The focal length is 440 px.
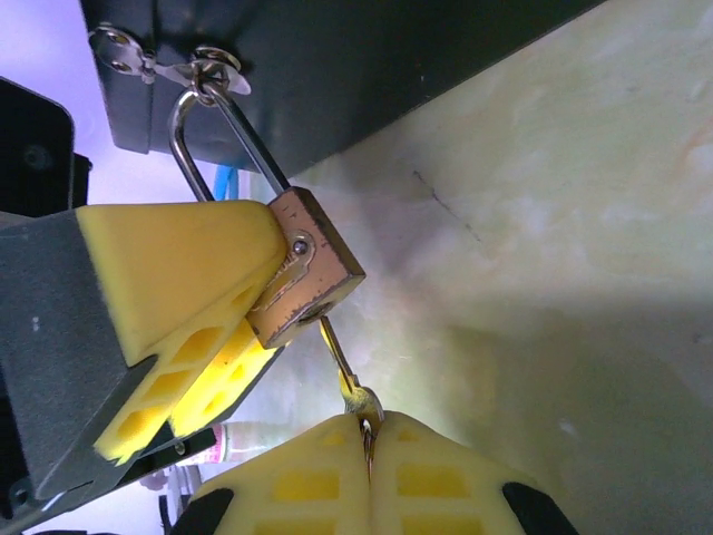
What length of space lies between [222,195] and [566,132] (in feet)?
1.07

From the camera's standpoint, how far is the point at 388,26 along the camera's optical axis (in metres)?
0.09

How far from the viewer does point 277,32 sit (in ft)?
0.32

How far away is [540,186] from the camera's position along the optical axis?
85 millimetres

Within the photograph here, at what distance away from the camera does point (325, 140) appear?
163 millimetres

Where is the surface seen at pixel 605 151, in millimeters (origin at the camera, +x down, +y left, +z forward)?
(-20, -42, 73)

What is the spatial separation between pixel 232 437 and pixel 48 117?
0.758ft

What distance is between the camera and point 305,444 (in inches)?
3.05

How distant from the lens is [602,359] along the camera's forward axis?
0.07 m

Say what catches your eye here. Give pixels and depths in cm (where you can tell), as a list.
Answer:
- brass padlock [308,268]: 9.4 cm
- small key [340,362]

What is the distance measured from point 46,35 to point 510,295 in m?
0.77

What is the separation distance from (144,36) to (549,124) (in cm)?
9.4

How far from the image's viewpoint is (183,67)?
11.1 cm

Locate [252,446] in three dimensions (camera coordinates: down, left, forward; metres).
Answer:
(0.106, 0.064, 0.256)

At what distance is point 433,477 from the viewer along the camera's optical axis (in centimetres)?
6.9

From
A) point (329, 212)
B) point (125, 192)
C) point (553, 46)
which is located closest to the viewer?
point (553, 46)

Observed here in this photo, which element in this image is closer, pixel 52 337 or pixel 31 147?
pixel 52 337

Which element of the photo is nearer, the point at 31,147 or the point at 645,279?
the point at 645,279
